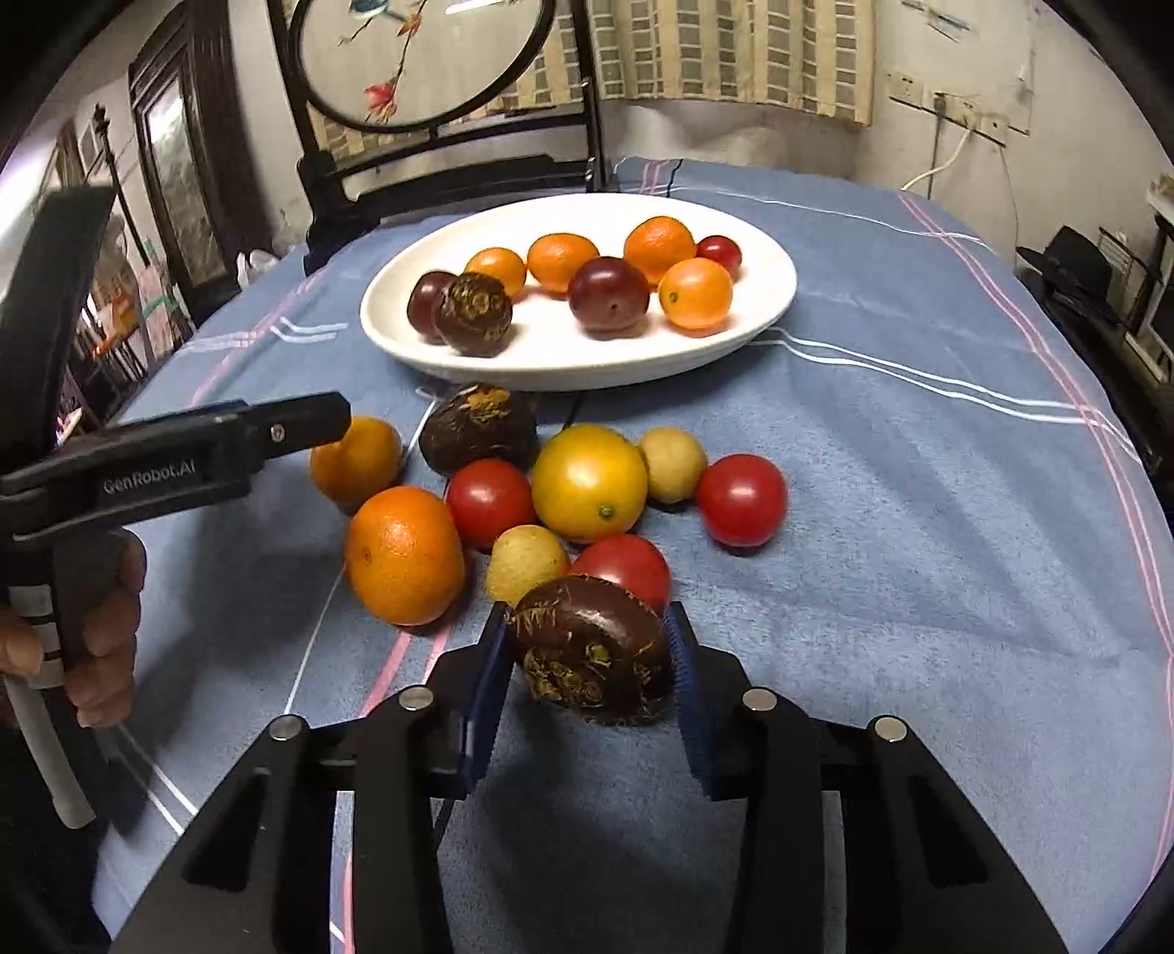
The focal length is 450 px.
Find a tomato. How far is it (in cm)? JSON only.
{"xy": [739, 498], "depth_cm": 13.2}
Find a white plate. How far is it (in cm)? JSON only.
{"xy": [585, 362], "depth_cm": 15.9}
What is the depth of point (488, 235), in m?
0.302
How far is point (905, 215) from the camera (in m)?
0.361
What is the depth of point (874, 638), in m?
0.118
